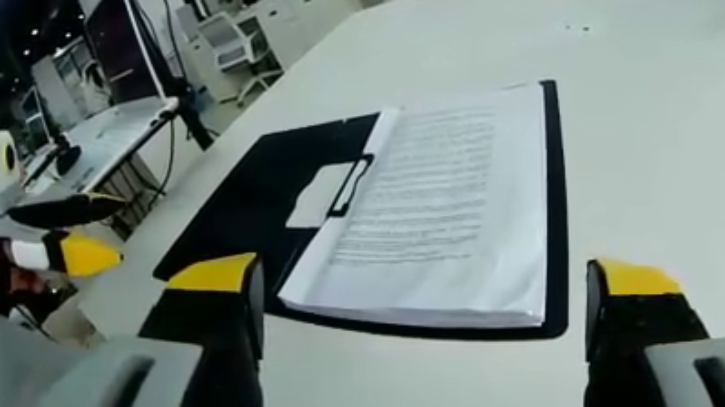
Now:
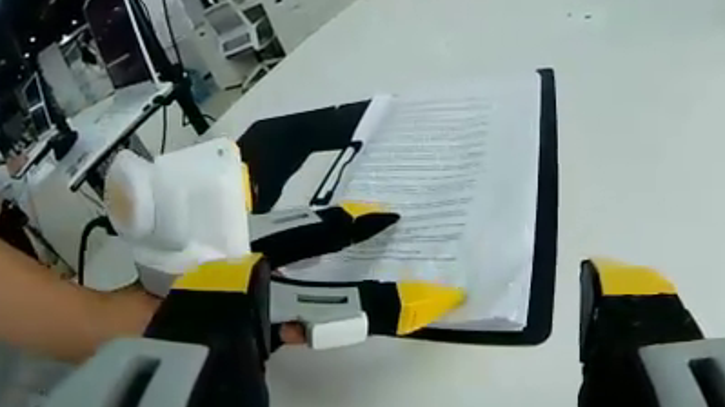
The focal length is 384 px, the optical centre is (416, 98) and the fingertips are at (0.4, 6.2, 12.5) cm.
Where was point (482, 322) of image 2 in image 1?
[500, 318]
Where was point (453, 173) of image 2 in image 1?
[464, 177]
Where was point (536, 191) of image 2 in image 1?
[546, 193]
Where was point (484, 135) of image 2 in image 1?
[491, 141]
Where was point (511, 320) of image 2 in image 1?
[530, 315]
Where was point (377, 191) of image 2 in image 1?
[391, 199]
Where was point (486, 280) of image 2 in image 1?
[502, 277]
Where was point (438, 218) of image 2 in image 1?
[453, 221]
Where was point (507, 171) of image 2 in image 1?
[516, 175]
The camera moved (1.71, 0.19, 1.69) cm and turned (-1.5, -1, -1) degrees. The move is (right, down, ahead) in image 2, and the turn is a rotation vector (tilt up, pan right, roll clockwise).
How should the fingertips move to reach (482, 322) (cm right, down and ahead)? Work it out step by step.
Match in image 1: (500, 318)
Lens distortion: too large to triangulate
Depth ≈ 19.5 cm
Right of the camera ≈ 3.9 cm
Down from the camera ≈ 13.1 cm
From the fingertips = (right, down, depth) - fingertips = (3.9, 13.1, 19.5) - (0.4, 6.2, 12.5) = (3.5, 6.9, 7.0) cm
Between the fingers? no
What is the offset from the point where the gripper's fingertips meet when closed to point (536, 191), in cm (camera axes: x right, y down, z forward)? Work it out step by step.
Match in image 1: (546, 193)
Lens distortion: too large to triangulate
Depth ≈ 27.1 cm
Right of the camera ≈ 9.0 cm
Down from the camera ≈ 6.9 cm
From the fingertips = (right, down, depth) - fingertips = (9.0, 6.9, 27.1) - (0.4, 6.2, 12.5) = (8.6, 0.7, 14.6) cm
Between the fingers? no
